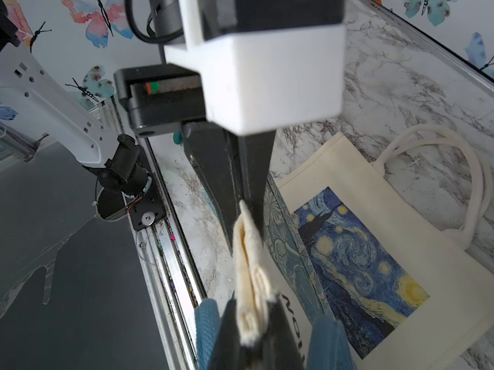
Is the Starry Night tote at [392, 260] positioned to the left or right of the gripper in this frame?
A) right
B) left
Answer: A)
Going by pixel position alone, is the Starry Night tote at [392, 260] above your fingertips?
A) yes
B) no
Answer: A)
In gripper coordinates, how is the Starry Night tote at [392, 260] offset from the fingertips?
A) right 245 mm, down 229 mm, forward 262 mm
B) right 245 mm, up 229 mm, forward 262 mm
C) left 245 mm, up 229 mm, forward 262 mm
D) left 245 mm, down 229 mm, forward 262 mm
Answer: A)
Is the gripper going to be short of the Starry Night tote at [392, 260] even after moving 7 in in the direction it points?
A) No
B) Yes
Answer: B)
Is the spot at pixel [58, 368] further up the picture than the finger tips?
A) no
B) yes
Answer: A)
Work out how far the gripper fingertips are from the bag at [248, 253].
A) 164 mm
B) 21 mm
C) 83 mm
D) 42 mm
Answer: B)
